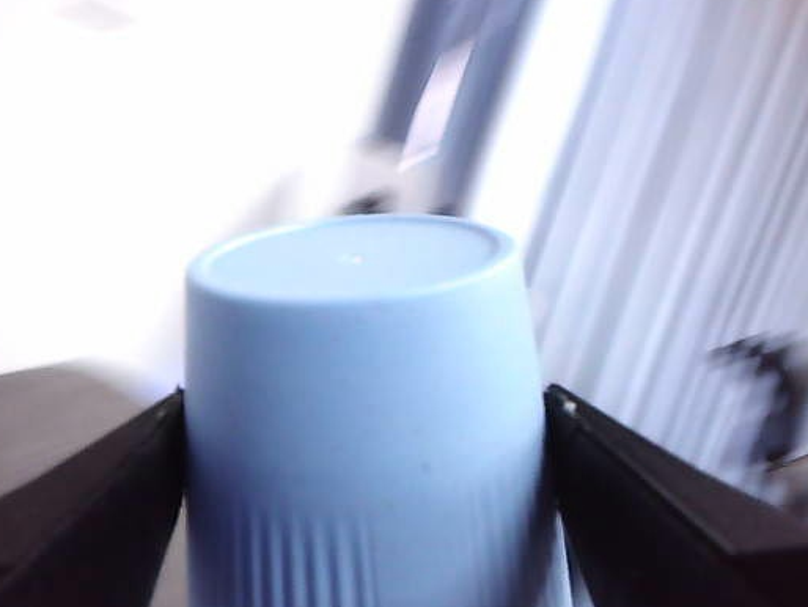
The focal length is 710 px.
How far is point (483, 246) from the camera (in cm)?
11.6
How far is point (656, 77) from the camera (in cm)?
195.7
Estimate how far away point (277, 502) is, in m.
0.10
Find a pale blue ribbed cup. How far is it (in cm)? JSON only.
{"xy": [363, 408], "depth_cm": 9.8}
